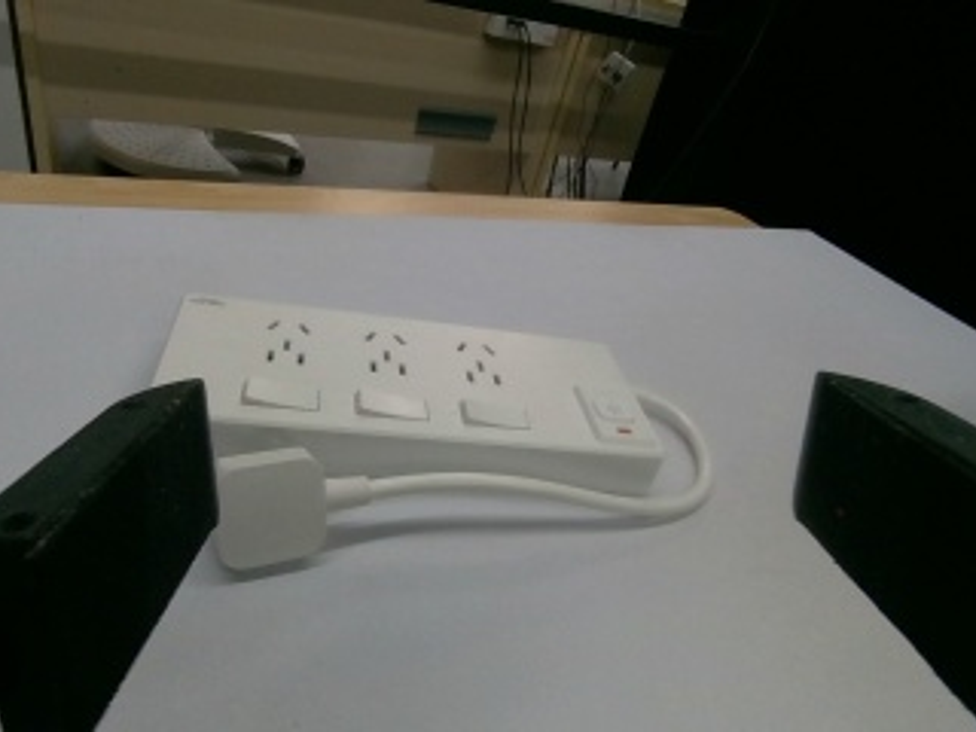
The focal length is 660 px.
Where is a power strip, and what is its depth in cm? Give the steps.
Pixel: (407, 398)
Opposite edges: (157, 372), (651, 429)
Size in the image = √((651 - 157)² + (429 - 372)²) = 497 px
Physical size ≈ 21.0 cm
Depth = focal length · physical size / size in the image = 660 · 21.0 / 497 = 27.9 cm
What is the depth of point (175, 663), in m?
0.193
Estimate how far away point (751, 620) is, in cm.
25.2
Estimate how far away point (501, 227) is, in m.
0.519
